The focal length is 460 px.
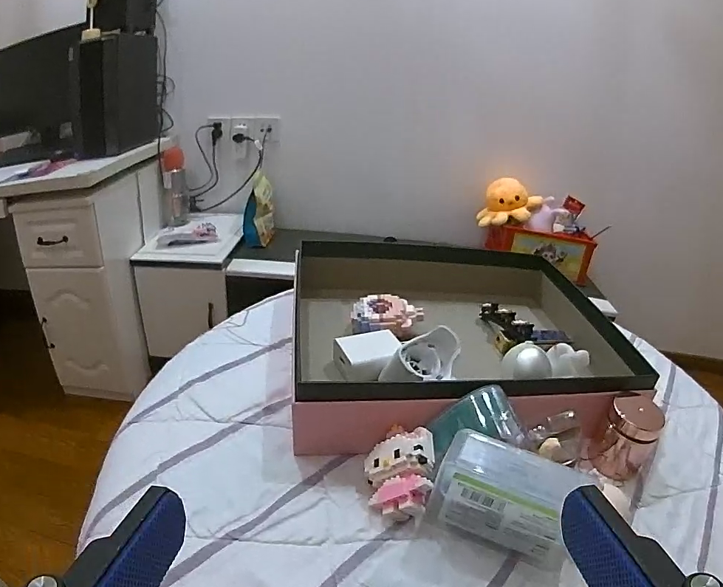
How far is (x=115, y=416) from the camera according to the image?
48.19 inches

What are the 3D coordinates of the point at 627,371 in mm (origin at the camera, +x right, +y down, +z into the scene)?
(226, 60, 336)

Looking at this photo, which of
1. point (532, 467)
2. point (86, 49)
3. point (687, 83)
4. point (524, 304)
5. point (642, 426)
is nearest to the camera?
point (532, 467)

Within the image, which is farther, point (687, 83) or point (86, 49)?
point (687, 83)

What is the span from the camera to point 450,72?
1.317 m

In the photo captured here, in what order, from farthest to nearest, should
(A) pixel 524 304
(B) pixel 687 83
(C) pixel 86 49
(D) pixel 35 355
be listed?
1. (D) pixel 35 355
2. (B) pixel 687 83
3. (C) pixel 86 49
4. (A) pixel 524 304

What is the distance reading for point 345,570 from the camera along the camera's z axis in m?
0.207

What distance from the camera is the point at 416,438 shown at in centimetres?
25.6

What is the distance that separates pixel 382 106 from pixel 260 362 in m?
1.217

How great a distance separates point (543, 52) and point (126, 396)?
5.671 ft

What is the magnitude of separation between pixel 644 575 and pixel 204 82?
1.601 meters

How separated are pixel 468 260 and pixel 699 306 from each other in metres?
1.773

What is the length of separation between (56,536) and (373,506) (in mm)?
1052

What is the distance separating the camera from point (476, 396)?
26.6cm

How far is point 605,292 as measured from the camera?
1623 millimetres

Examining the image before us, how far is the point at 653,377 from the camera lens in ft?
0.979

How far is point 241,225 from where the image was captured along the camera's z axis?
1.441m

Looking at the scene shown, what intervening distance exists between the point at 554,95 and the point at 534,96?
7.3 centimetres

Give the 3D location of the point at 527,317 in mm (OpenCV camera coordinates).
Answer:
(182, 23, 479)

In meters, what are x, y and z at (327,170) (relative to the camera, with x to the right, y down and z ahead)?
(-0.113, -0.410, 1.480)

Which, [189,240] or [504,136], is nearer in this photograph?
[189,240]

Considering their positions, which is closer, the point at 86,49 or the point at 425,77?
the point at 86,49

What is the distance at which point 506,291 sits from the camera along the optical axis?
510 mm
